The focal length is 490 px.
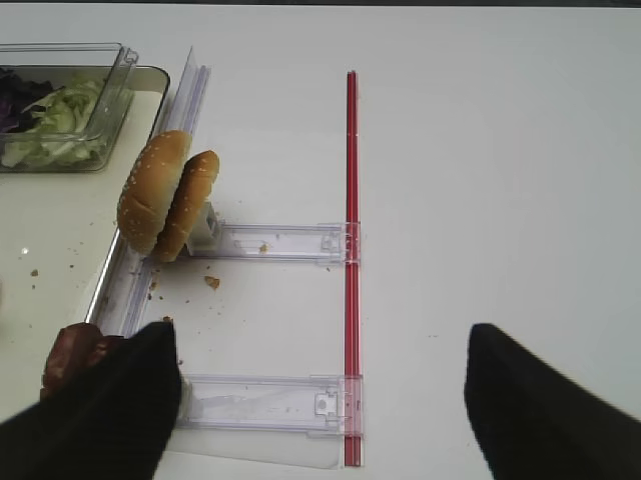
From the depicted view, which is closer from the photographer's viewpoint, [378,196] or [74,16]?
[378,196]

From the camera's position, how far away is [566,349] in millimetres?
353

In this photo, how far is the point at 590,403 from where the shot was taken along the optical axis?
3.21 inches

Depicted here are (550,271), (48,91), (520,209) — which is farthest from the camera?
(48,91)

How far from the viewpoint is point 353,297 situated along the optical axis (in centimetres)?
37.8

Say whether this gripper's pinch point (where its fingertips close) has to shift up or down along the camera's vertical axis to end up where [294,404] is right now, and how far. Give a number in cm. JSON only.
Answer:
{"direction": "down", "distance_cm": 8.8}

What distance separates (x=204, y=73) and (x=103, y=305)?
285mm

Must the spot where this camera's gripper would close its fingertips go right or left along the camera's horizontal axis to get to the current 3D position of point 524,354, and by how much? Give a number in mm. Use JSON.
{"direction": "right", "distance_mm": 41}

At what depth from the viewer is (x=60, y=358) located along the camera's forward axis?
0.271m

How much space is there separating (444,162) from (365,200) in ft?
0.293

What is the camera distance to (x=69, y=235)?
1.349 ft

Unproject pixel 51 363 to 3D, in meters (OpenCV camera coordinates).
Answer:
(-0.148, 0.076, 0.268)

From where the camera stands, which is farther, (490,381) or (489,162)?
(489,162)

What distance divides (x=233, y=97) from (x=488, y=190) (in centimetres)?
27.6

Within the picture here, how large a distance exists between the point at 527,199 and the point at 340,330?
0.209m

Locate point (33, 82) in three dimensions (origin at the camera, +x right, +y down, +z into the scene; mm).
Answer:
(-293, -144, 499)

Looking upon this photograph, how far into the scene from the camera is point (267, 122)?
1.626ft

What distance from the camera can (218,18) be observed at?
60.7 cm

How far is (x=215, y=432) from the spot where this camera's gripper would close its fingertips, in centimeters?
23.6

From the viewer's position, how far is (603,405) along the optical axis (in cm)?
8.1

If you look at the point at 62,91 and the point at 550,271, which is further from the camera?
the point at 62,91

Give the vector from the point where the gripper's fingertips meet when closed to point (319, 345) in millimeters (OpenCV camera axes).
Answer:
(-2, 55, 235)

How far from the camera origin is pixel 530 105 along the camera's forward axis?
50.8cm

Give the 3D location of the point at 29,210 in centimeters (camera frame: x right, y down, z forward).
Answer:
(-25.5, -1.2, 42.8)

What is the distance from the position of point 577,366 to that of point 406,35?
0.411 meters

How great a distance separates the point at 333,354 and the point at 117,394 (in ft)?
0.898

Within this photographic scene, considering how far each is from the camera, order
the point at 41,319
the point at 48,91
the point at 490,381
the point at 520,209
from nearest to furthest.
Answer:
1. the point at 490,381
2. the point at 41,319
3. the point at 520,209
4. the point at 48,91
